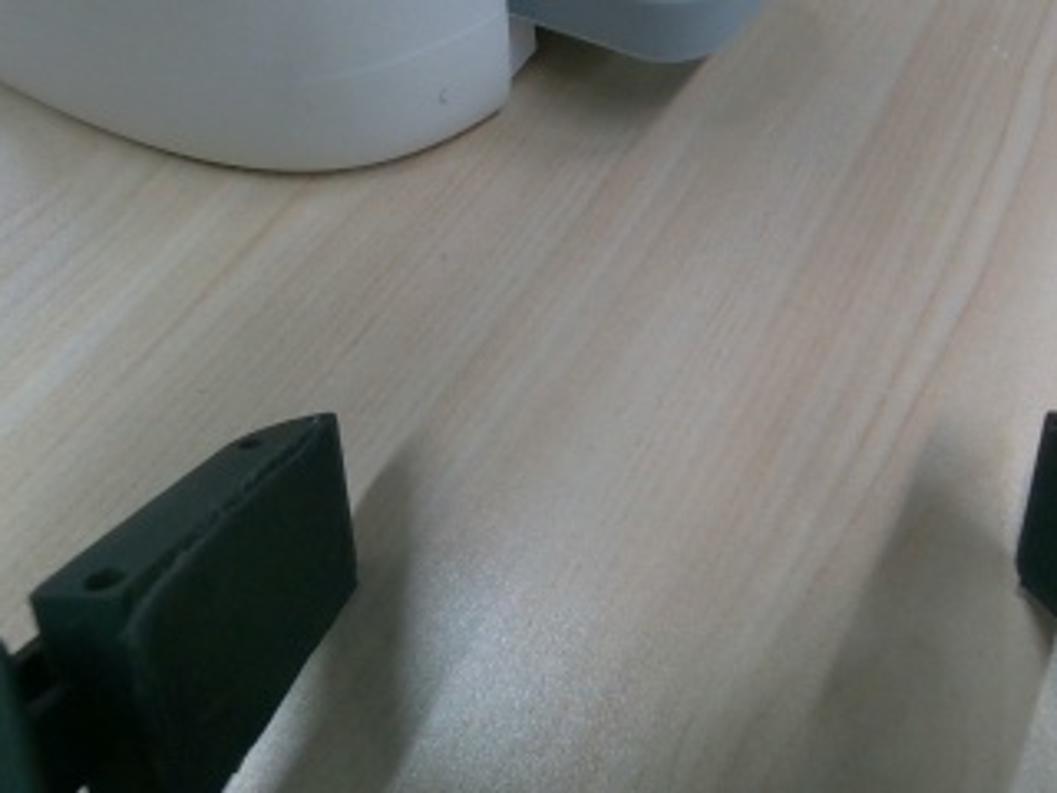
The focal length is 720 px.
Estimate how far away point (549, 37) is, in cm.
15.4
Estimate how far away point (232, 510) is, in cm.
6.5
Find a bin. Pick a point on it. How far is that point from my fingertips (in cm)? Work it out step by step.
Where the fingertips would meet: at (675, 444), depth ≈ 11.4 cm
Bin: at (249, 80), depth ≈ 11.5 cm
Ahead = object depth - fingertip depth = 11.5 - 11.4 = 0.1 cm
Right of the fingertips ≈ -6.9 cm
Down from the fingertips ≈ -5.9 cm
Straight-line distance = sqrt(ahead^2 + right^2 + down^2) = sqrt(0.1^2 + (-6.9)^2 + (-5.9)^2) = 9.1 cm
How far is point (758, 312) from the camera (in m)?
0.123
